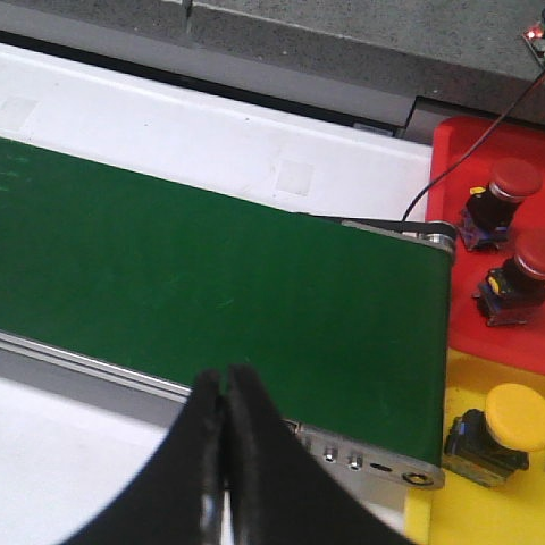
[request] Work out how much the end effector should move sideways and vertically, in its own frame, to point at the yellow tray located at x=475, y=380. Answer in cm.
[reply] right: 17.0 centimeters, then down: 14.3 centimeters
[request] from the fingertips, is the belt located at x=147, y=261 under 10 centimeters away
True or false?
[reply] false
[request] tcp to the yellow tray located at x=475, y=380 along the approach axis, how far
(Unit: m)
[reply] approximately 0.237 meters
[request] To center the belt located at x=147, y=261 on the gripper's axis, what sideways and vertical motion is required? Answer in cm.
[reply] left: 5.3 centimeters, then down: 5.7 centimeters
